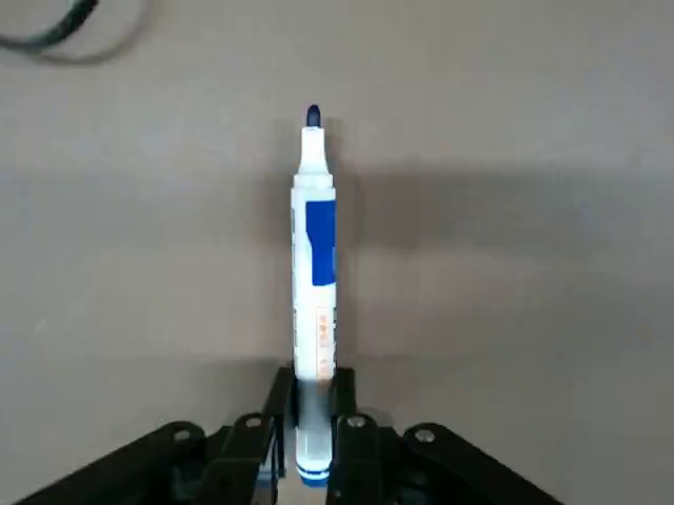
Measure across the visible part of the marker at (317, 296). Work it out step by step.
Real size ≈ 1.4 cm
Endpoints: (293, 296), (335, 296)
Size in pixels = 335 - 293 = 42 px
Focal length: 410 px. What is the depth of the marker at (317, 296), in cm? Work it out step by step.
Distance = focal length * real size / size in pixels = 410 * 1.4 / 42 = 13.7 cm
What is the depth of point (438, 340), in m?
0.166
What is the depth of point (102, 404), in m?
0.170
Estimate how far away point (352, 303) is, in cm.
16.3
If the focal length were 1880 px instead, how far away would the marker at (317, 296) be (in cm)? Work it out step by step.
Distance = focal length * real size / size in pixels = 1880 * 1.4 / 42 = 62.7 cm
